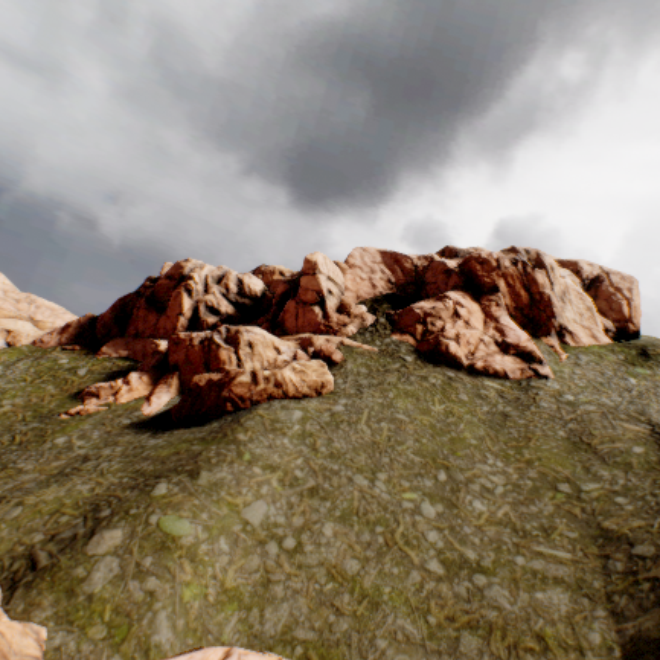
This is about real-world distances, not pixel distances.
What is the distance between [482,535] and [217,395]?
18.8m

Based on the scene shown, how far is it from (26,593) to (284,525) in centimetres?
995

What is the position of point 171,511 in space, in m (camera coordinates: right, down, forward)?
(-7.02, 8.10, 23.74)

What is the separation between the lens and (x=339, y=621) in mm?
20235

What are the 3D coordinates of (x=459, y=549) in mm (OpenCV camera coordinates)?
(6282, 10417, 23755)

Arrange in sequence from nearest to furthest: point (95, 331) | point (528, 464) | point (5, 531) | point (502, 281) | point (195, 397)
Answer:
point (5, 531), point (528, 464), point (195, 397), point (502, 281), point (95, 331)

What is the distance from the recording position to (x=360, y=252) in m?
59.1

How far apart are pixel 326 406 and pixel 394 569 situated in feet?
46.2

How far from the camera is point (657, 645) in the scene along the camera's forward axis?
1718cm

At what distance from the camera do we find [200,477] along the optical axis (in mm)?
26075

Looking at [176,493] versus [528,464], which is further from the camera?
[528,464]

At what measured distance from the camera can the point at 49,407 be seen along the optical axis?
41.6 m

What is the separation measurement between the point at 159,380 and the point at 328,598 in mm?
27867

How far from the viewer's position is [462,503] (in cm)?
2703

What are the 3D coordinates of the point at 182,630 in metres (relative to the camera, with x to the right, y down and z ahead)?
(-5.16, 10.66, 19.13)

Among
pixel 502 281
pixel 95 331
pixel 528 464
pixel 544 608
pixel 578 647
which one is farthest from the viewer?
pixel 95 331

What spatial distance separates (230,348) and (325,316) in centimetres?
1118

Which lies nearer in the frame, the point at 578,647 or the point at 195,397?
the point at 578,647

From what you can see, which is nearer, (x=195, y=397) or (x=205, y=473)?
(x=205, y=473)

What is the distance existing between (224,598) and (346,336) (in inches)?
1170

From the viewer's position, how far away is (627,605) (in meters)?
19.5

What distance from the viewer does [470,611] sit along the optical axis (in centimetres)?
2049

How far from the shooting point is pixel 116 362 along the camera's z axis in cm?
5055
